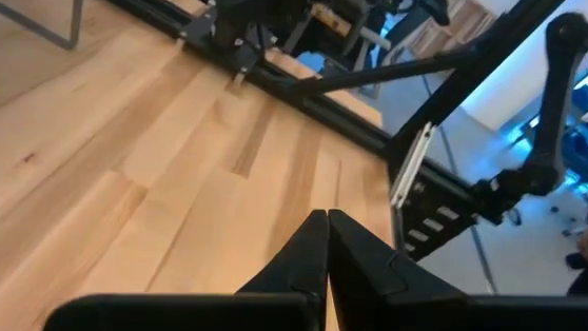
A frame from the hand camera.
camera range to the spot at [452, 41] - 406.8 centimeters
depth diff the spot at [60, 24] - the spot at [124, 153] - 8.1 centimeters
the spot at [43, 2] camera range - 45.5 centimeters
the spot at [493, 53]-the spot at [524, 249] closer to camera - the spot at [493, 53]
distance camera to the spot at [513, 255] - 237.7 centimeters
